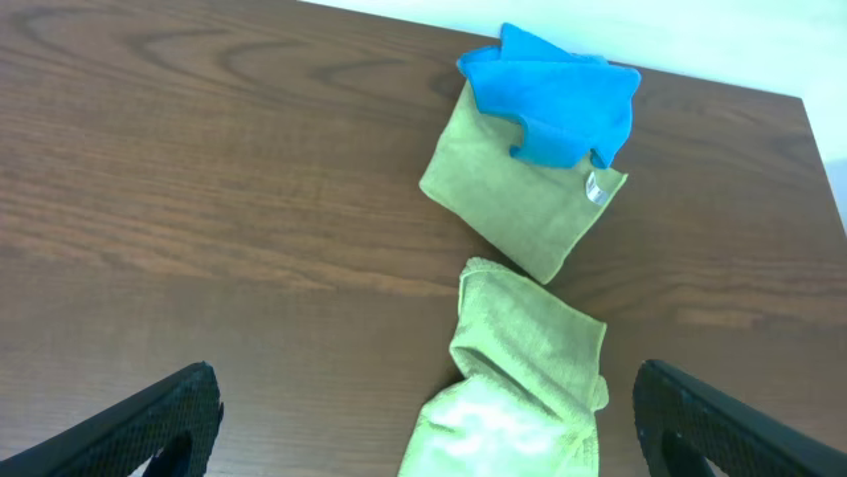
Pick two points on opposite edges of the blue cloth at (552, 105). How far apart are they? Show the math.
Real size ≈ 20.5 cm
Opposite edges: (462, 72), (628, 133)
Size in the image = √((628 − 462)² + (133 − 72)²) = 177 px
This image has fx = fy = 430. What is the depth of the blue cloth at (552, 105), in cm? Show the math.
Depth = focal length × real size / size in the image = 430 × 20.5 / 177 = 49.8 cm
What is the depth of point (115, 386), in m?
0.350
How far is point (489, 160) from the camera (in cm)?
46.6
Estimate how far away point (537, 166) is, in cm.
48.4
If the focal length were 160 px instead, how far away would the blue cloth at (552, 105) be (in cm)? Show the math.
Depth = focal length × real size / size in the image = 160 × 20.5 / 177 = 18.5 cm
